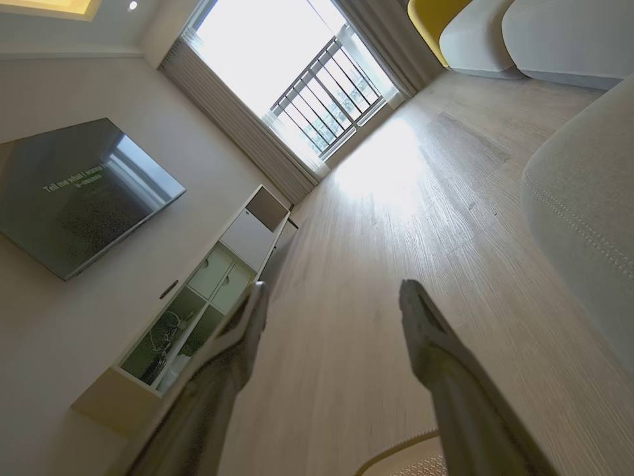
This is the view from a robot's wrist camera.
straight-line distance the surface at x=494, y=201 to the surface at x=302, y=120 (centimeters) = 287
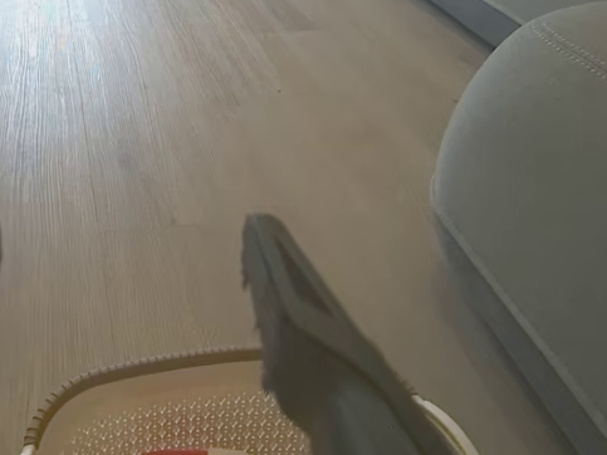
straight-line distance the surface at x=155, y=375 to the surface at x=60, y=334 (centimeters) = 23
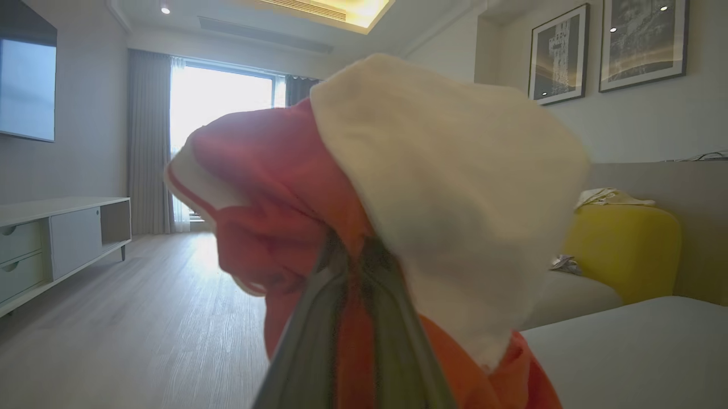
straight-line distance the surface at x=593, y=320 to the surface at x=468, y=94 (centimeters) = 92
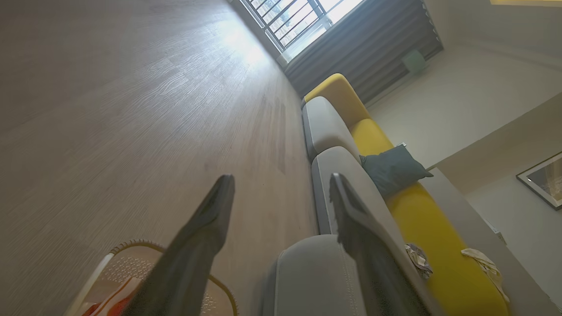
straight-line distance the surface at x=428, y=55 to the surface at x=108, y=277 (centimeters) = 403
